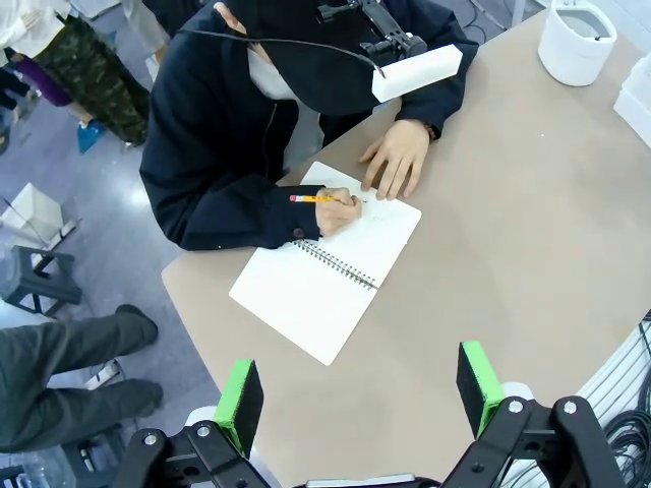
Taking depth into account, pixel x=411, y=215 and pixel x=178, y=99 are 0.404 m apart.
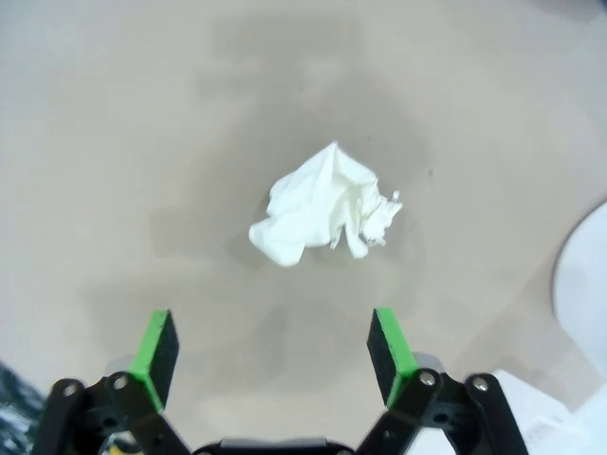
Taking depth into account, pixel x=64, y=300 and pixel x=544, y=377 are 0.463 m apart.
